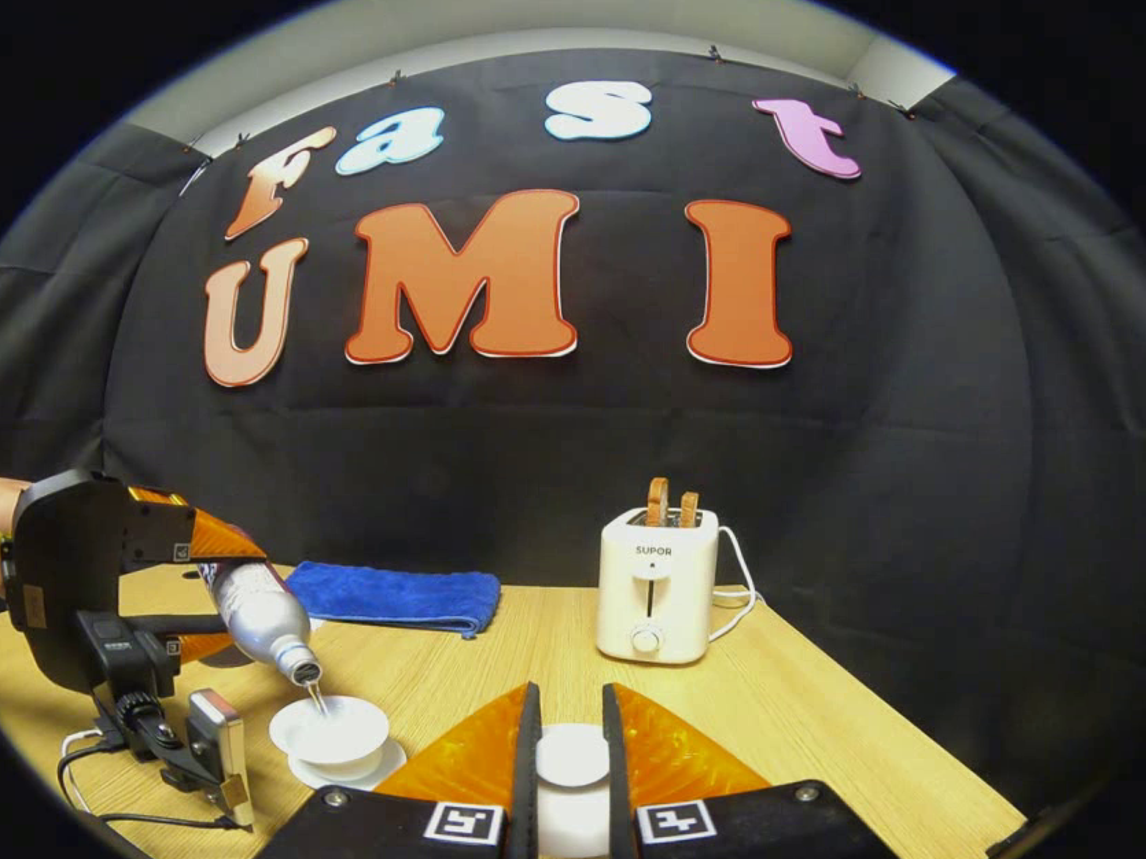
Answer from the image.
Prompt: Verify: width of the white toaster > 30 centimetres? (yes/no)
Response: No.

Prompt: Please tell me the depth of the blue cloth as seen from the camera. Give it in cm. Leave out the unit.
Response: 57.8

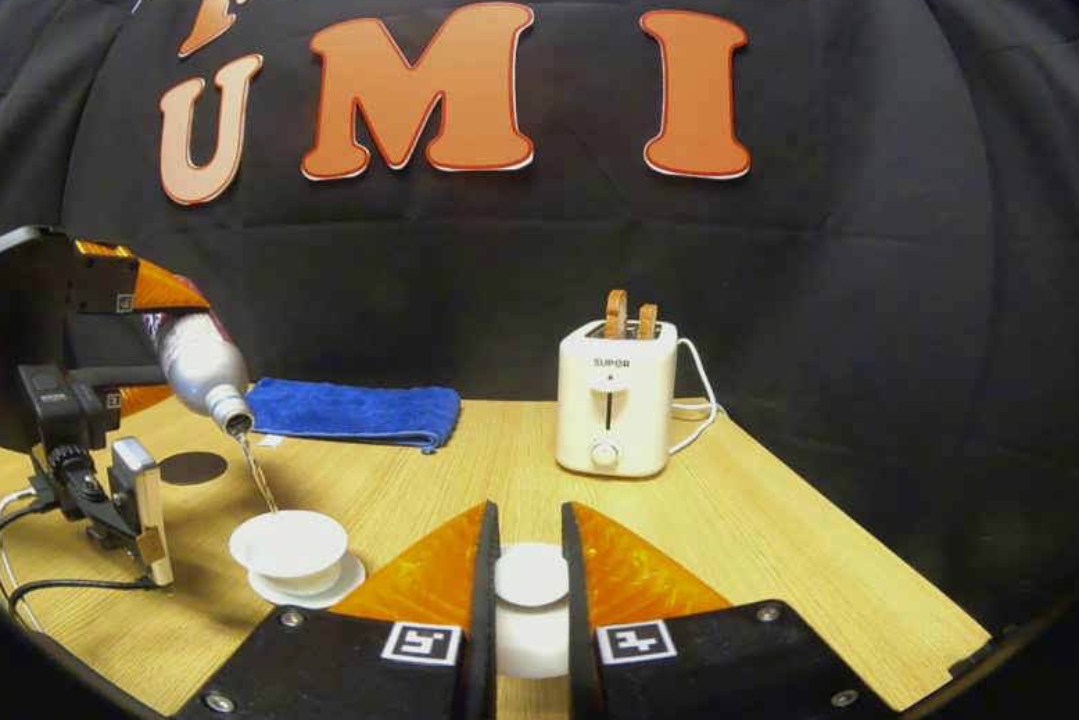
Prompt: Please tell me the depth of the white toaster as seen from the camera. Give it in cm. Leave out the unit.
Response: 41.9

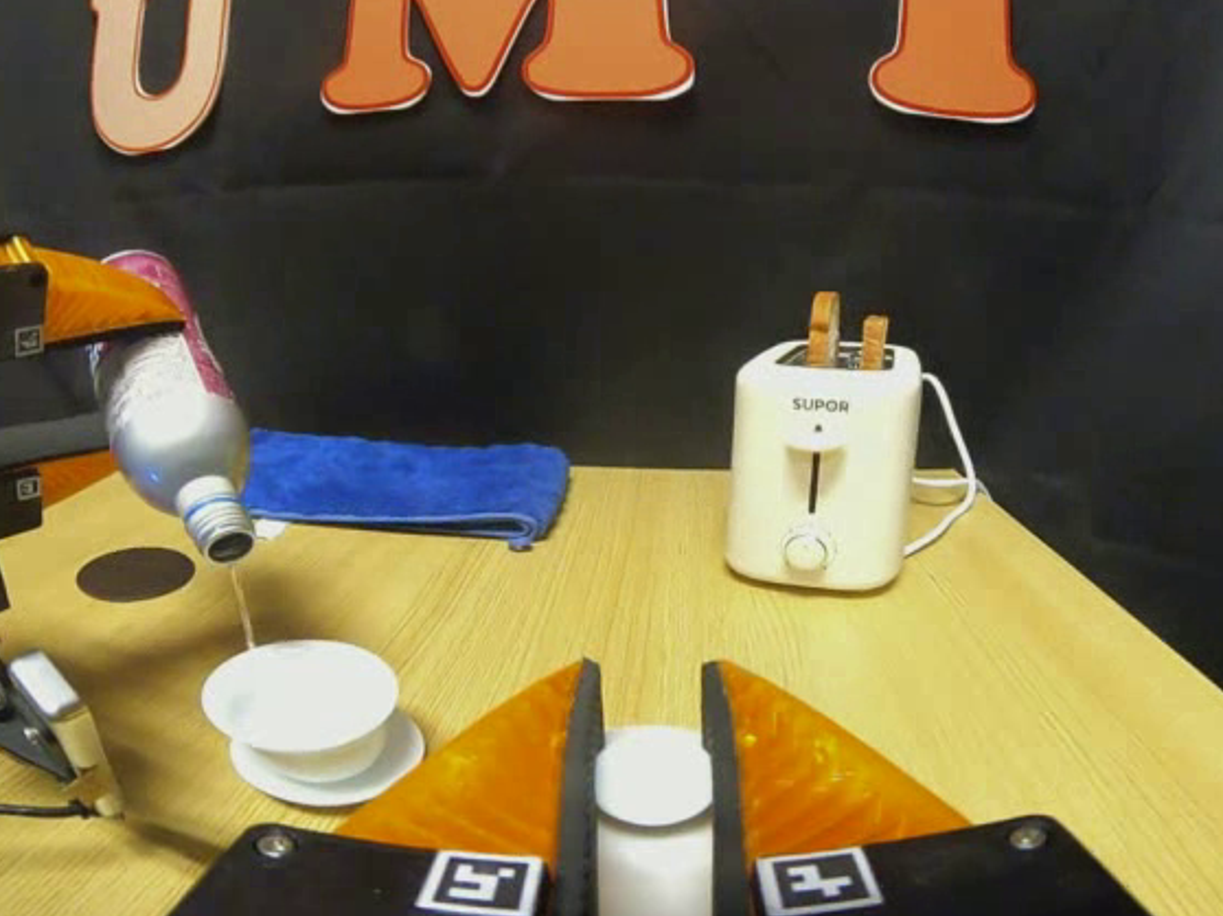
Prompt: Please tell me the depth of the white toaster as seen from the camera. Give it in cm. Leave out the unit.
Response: 41.4

